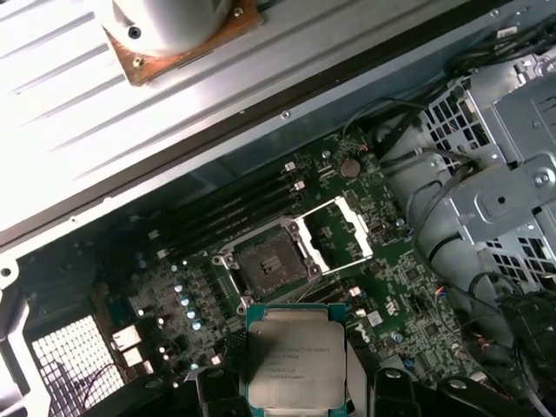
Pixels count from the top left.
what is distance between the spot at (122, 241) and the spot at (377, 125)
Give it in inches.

11.4 inches

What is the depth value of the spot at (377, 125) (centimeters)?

36.5 centimeters

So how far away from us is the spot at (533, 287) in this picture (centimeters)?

30.8 centimeters

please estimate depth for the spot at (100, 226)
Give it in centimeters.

27.5 centimeters

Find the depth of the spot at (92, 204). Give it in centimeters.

20.0 centimeters

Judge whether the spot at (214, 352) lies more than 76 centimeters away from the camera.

no

